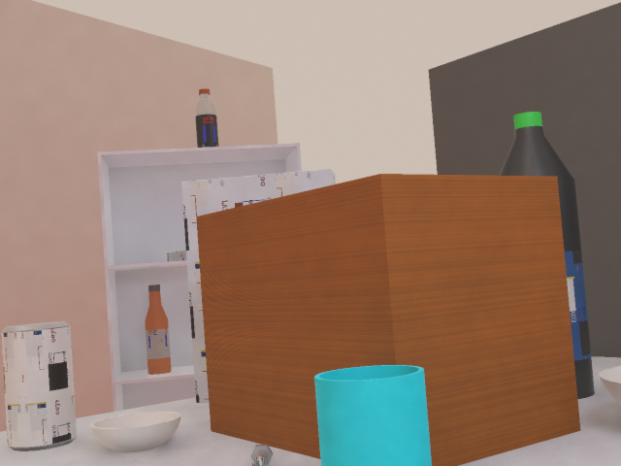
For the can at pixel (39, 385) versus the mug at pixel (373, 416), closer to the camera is the mug.
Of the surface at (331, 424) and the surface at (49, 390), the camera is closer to the surface at (331, 424).
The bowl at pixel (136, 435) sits 714 mm from the camera.
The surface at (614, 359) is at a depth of 1100 mm.
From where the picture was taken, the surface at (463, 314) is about 606 mm away.
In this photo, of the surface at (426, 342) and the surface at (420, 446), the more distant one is the surface at (426, 342).
